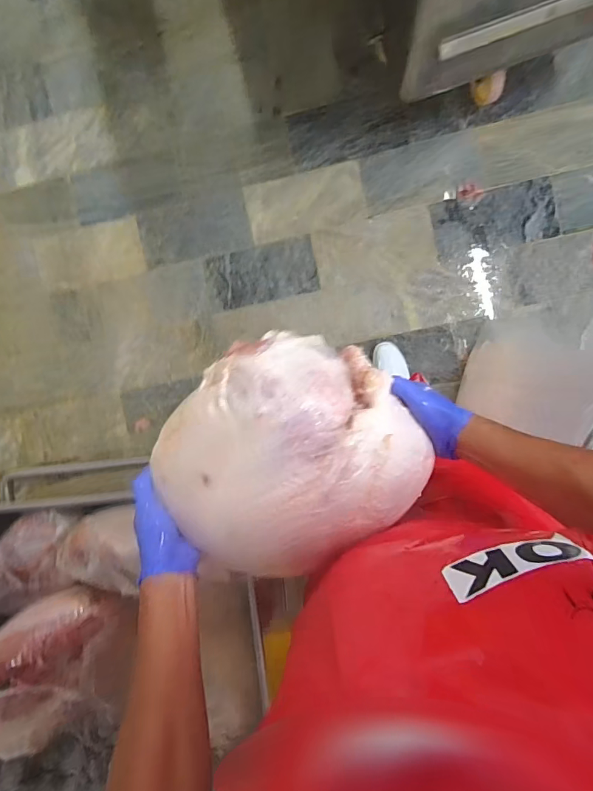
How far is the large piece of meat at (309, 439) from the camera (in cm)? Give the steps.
Edges: (171, 516), (390, 377)
Physical span ≈ 29.9 cm
Span in the image = √((390 - 171)² + (516 - 377)²) = 259 px
Focal length ≈ 410 px
Depth = focal length × physical span / span in the image = 410 × 29.9 / 259 = 47.3 cm
